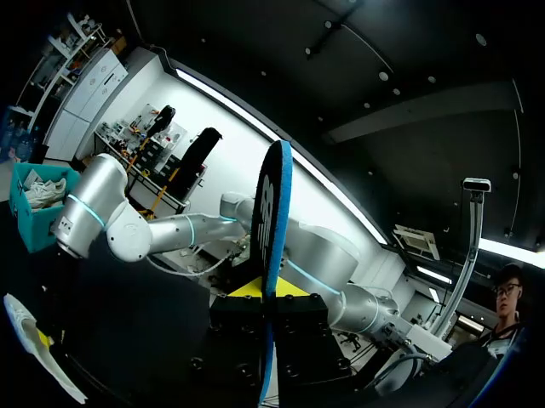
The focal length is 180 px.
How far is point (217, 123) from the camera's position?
114.94 inches

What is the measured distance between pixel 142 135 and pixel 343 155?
386.0 cm

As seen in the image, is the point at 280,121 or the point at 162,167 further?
the point at 280,121

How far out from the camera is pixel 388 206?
12.022 feet

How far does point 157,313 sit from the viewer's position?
46.9 centimetres

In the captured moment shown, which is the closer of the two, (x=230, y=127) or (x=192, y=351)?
(x=192, y=351)

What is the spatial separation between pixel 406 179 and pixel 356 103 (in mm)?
1669

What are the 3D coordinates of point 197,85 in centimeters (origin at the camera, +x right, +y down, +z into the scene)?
(-130.7, -218.8, 244.5)

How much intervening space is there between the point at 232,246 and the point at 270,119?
218.9cm

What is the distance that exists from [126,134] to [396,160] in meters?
4.83

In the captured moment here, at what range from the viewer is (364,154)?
295.0 centimetres

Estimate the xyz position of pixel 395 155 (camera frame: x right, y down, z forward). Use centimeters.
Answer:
(203.0, -87.2, 232.5)

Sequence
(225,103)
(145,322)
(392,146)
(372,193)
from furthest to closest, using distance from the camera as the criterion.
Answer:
1. (372,193)
2. (225,103)
3. (392,146)
4. (145,322)

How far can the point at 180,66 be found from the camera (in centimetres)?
216.8

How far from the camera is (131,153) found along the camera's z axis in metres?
2.24

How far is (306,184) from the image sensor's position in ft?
11.34

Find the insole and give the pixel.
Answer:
[270, 213]

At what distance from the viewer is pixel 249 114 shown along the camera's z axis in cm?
266.6
